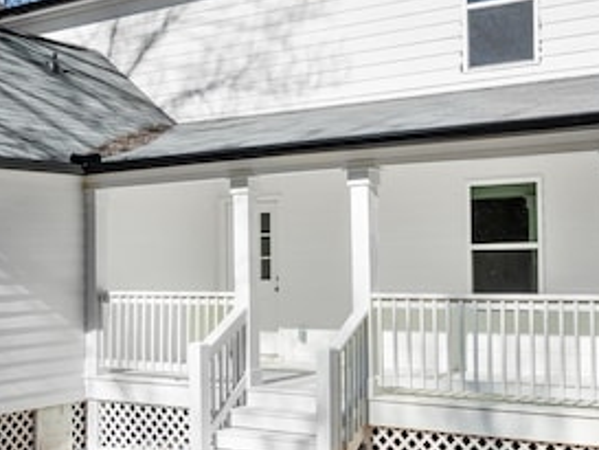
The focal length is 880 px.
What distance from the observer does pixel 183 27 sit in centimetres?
1267

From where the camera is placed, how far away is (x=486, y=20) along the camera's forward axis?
10.3 meters

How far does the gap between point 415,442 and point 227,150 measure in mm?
3533

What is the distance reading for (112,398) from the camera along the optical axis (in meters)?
10.1

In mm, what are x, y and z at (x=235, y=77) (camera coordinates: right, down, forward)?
(-880, -2008, 12127)

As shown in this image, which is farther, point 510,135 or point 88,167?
point 88,167

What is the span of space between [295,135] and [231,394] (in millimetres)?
2834

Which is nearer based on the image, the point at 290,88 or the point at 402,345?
the point at 402,345

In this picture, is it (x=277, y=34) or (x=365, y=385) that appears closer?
(x=365, y=385)

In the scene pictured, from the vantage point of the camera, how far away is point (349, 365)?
8.24m

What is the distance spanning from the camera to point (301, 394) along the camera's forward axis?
29.4 ft

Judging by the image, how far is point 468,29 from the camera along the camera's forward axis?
10354 millimetres

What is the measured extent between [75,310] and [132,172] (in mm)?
1769

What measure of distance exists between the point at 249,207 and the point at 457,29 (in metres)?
3.28

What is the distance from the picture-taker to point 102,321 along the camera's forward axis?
400 inches

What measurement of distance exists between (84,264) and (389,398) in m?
4.03

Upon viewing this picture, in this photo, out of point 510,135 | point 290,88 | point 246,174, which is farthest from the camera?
point 290,88

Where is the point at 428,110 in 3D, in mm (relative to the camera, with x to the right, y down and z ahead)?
(1351, -1196, 9407)

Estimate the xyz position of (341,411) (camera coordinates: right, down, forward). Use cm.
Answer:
(37, 170, 805)

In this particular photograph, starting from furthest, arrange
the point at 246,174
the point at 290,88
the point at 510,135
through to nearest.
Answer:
the point at 290,88
the point at 246,174
the point at 510,135

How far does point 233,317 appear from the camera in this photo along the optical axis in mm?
9074

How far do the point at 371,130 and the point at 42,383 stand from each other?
456cm

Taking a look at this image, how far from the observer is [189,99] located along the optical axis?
12.6 m
